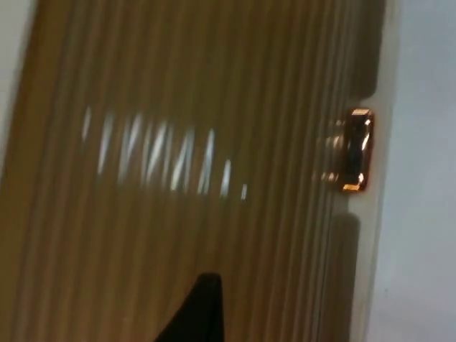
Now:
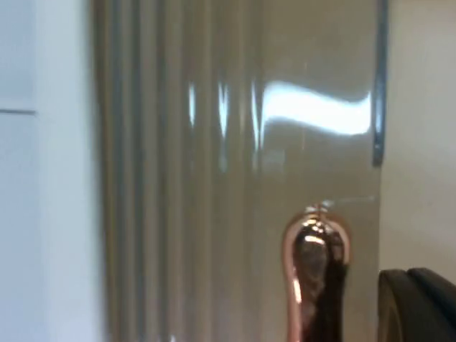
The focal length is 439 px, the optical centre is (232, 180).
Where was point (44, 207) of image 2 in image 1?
out of view
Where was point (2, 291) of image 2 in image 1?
out of view
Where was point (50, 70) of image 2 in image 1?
out of view
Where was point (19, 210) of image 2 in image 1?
out of view
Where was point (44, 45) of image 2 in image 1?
out of view
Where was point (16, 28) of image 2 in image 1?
out of view
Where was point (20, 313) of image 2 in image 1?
out of view
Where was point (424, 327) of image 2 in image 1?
on the gripper
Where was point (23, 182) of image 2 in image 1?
out of view
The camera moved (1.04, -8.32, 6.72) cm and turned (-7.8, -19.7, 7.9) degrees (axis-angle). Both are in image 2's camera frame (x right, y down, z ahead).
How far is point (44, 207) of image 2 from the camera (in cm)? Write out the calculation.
Match in image 1: out of view, so can't triangulate
Depth ≈ 44.0 cm
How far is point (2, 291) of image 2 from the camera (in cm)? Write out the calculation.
Match in image 1: out of view, so can't triangulate
Depth ≈ 43.2 cm
